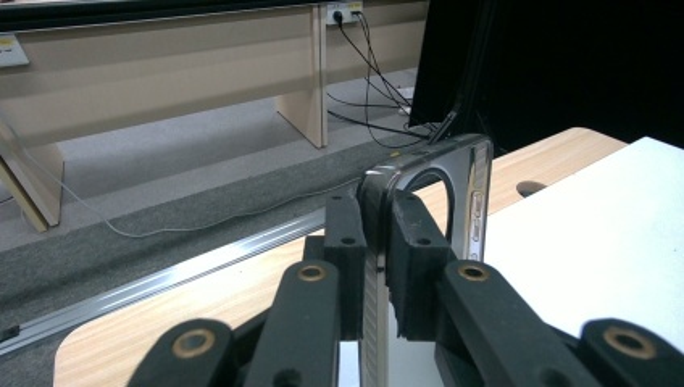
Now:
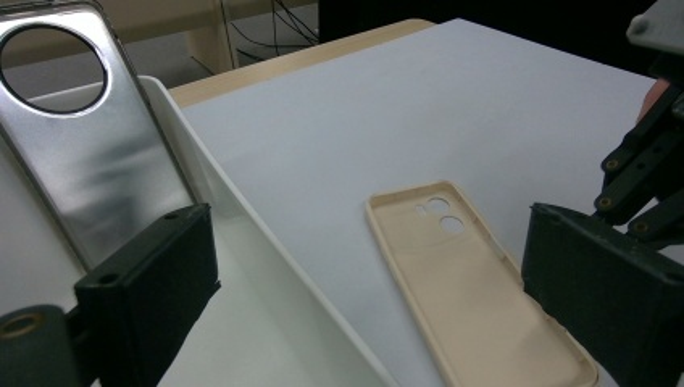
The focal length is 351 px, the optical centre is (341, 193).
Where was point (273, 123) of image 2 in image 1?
hidden
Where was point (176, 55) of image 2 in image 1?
[263, 109]
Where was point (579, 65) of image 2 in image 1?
out of view
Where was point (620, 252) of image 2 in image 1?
on the gripper
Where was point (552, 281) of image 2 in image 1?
on the gripper
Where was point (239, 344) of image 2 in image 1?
out of view
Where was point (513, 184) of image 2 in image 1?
out of view
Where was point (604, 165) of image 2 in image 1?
out of view
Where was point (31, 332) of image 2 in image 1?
on the gripper
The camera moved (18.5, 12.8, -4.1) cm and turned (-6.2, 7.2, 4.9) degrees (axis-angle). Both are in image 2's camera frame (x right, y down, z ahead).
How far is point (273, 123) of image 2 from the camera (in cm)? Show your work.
Same point in image 1: hidden, so can't triangulate
Depth ≈ 37.2 cm
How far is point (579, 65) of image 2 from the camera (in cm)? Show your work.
Same point in image 1: out of view, so can't triangulate
Depth ≈ 49.3 cm
